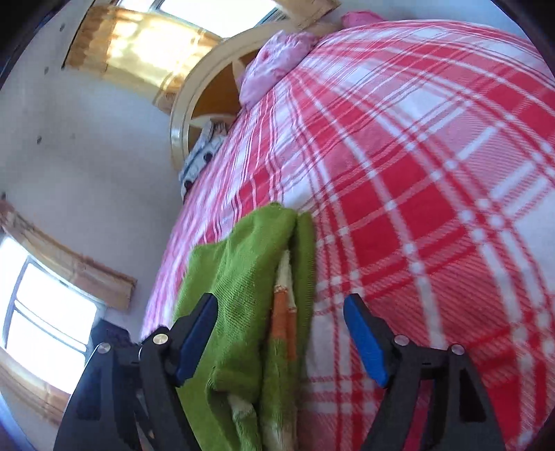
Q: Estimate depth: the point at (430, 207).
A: Estimated at 107 mm.
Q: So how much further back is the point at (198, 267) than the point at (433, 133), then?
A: Around 151 mm deeper.
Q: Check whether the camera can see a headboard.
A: yes
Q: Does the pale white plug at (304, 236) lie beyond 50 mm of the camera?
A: There isn't a pale white plug in this view.
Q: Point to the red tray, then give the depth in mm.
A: There isn't a red tray in this view.
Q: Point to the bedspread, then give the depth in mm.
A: (434, 208), 105 mm
